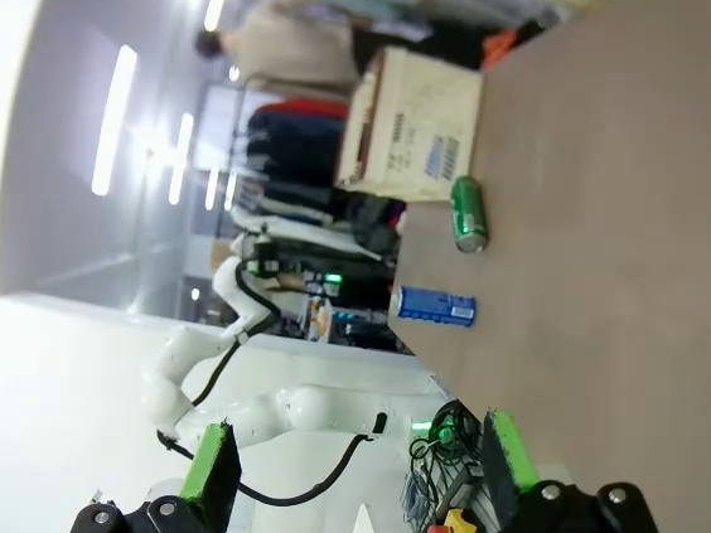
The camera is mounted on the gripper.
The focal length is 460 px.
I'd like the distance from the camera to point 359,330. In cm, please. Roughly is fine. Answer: About 341 cm.
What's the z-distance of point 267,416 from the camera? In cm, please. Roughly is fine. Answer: About 95 cm.
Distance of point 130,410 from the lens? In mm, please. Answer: About 1728 mm.
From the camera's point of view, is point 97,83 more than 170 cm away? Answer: Yep.
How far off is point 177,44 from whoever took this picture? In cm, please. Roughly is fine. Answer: About 342 cm.
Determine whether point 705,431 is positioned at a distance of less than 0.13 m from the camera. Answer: Nope.
